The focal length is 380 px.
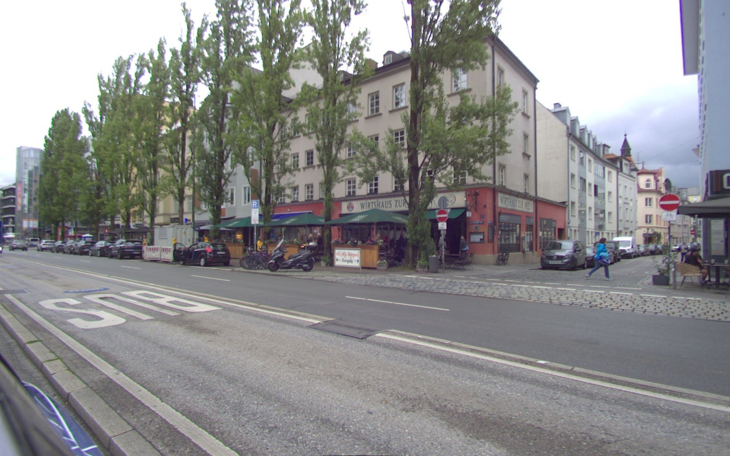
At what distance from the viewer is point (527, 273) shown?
64.0 ft

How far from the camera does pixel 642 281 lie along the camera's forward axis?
47.4 ft

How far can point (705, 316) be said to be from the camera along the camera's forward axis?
7527mm

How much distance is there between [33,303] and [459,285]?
11.2 meters

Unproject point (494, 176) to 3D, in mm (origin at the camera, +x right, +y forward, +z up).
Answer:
(8251, 23206, 2958)

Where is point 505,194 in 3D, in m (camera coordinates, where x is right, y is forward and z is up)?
(9.50, 24.63, 2.04)

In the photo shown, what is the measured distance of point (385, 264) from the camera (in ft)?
61.4

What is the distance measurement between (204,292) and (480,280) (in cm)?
950

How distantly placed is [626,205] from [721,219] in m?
49.6

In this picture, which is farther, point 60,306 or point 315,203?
point 315,203

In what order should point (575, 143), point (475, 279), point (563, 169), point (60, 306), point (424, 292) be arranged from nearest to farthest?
point (60, 306), point (424, 292), point (475, 279), point (563, 169), point (575, 143)

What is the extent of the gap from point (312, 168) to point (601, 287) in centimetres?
2508

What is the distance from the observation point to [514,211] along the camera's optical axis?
25893mm

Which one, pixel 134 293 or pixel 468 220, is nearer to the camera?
pixel 134 293

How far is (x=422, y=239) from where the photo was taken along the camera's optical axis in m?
18.7

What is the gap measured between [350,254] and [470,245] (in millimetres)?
9802

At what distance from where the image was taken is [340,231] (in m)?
30.5

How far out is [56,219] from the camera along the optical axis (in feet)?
218

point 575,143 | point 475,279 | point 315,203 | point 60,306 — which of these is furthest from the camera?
point 575,143

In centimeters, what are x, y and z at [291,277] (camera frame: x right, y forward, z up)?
(-291, 1631, -213)

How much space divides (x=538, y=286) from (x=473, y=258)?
11021mm

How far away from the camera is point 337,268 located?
67.5 feet

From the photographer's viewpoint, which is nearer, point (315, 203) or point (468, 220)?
point (468, 220)
